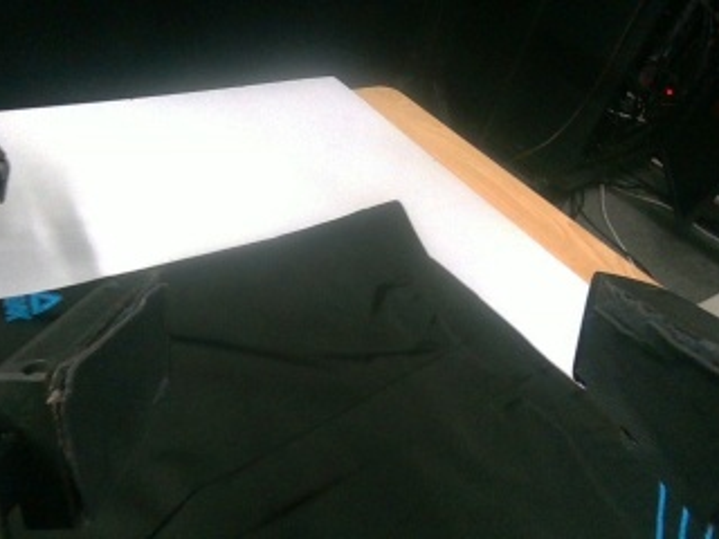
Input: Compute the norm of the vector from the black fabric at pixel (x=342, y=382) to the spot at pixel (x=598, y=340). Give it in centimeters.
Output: 20.9 cm.
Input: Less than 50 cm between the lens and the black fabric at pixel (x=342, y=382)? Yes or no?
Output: Yes.
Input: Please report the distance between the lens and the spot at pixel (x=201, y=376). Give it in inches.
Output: 10.6 in.
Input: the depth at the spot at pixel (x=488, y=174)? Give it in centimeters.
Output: 55.2 cm.
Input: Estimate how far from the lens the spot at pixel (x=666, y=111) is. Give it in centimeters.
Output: 174.5 cm.
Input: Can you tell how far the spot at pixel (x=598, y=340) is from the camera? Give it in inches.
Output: 3.5 in.
